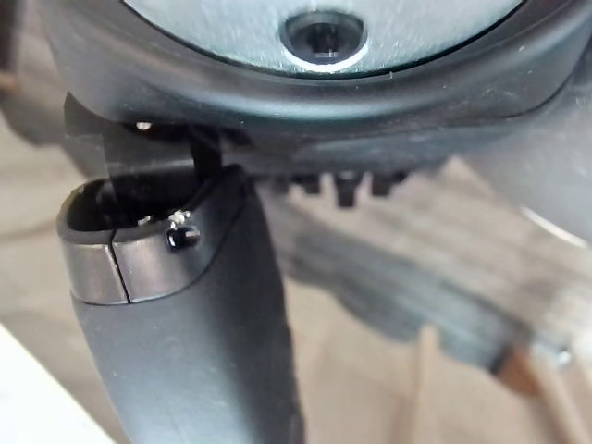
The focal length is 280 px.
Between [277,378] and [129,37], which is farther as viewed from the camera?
[277,378]

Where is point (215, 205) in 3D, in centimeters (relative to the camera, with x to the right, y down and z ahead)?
(-1.7, -0.4, 5.4)

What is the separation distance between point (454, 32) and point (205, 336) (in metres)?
0.07

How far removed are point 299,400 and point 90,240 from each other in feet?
0.23

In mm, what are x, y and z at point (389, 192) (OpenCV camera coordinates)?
(42, -16, 132)

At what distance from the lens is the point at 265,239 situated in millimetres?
67

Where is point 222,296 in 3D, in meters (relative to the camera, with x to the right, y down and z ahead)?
(-0.016, 0.014, 0.056)

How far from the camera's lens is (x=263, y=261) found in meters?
0.07

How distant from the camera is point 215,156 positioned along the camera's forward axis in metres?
0.06

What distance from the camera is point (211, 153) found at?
0.190ft

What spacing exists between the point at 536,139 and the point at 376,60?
11.7 cm

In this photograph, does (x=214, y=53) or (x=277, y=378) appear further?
(x=277, y=378)

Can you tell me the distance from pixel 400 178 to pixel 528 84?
0.06 meters

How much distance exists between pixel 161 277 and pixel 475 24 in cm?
7.0

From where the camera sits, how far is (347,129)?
56 mm

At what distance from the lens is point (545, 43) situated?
4.8 centimetres

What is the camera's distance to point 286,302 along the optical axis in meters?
0.08

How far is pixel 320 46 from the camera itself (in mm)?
48

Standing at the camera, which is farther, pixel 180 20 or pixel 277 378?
pixel 277 378

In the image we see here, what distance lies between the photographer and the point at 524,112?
2.52 inches
